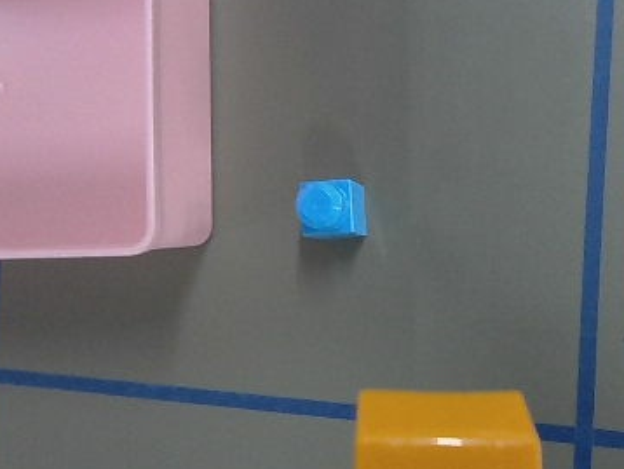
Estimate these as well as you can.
Comparing point (x=361, y=424) and point (x=107, y=11), the smaller distance from the camera belongs to point (x=361, y=424).
In the comparison between point (x=185, y=115) and point (x=39, y=161), the closer to the camera is point (x=185, y=115).
Point (x=279, y=122) lies at roughly 52.0 centimetres from the camera.
